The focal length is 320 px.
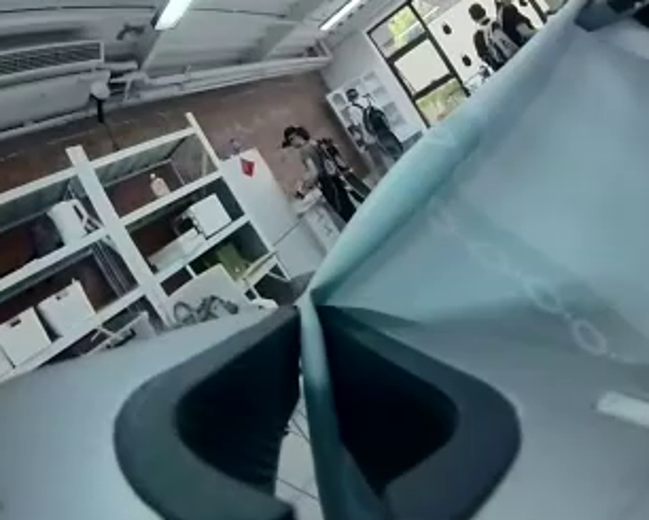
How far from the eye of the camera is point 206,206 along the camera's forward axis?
2287 millimetres

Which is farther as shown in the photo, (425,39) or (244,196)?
(425,39)

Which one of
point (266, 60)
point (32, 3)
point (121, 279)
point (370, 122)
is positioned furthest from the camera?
point (370, 122)

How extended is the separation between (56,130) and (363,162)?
4292 millimetres

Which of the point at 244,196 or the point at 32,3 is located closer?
the point at 32,3

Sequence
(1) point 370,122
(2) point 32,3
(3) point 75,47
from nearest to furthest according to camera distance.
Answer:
(2) point 32,3, (3) point 75,47, (1) point 370,122

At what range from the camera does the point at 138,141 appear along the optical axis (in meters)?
2.54

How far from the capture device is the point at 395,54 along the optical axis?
4359mm

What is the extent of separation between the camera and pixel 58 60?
142.6cm

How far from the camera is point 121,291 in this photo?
2.21 m

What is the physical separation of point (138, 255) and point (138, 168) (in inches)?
39.89

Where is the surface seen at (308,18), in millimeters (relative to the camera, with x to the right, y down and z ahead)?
(-176, -2828, 3051)

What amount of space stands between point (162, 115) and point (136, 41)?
829 mm

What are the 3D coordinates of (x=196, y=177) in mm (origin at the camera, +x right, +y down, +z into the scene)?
(-1240, -747, 2875)

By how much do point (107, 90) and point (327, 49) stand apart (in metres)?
3.90

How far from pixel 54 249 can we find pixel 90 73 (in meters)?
1.32

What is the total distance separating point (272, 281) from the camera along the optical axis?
2.77m

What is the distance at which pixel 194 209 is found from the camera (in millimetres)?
2203

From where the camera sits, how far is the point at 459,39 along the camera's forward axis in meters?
3.94

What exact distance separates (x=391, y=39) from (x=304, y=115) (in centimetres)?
194.6

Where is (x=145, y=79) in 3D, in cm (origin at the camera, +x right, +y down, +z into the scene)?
(-157.0, -145.9, 220.7)

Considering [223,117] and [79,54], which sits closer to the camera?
[79,54]

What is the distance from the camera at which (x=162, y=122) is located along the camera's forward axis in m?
2.74
